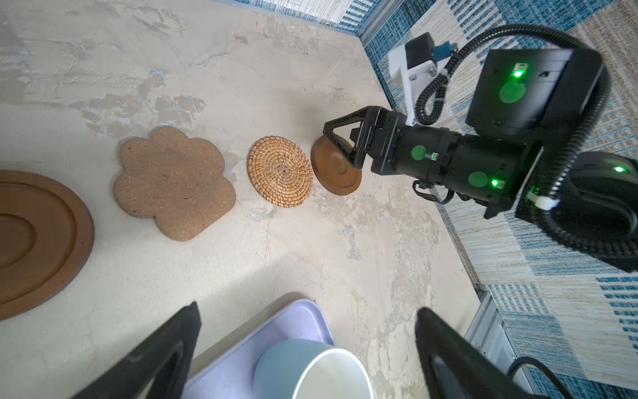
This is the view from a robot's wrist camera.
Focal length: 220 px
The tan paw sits 224 millimetres from the gripper's fingertips.
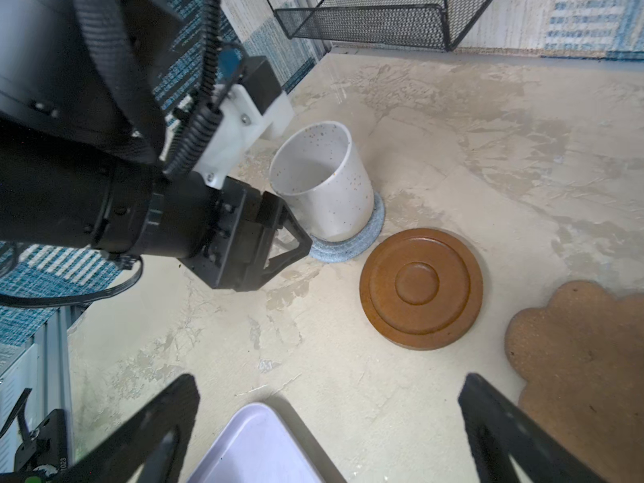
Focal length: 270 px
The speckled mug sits 167 millimetres from the gripper's fingertips.
